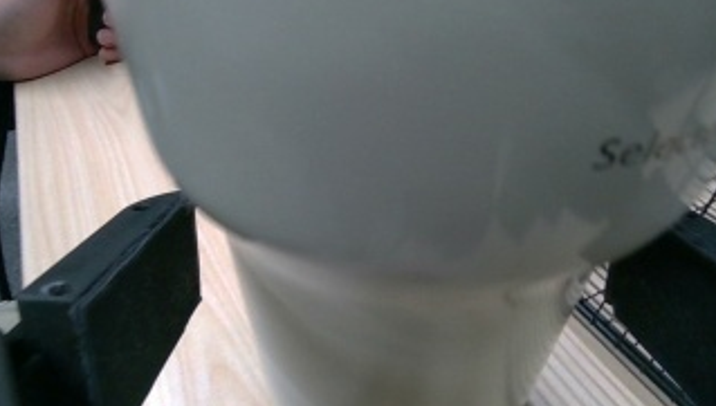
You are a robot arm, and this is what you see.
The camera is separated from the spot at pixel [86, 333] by 0.061m.
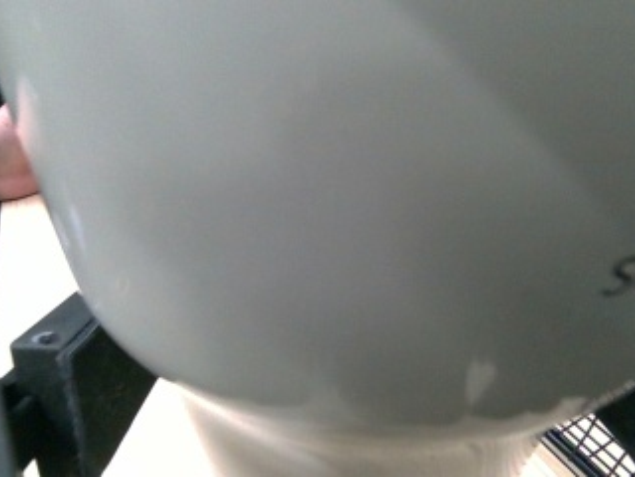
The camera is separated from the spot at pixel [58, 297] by 0.270m.
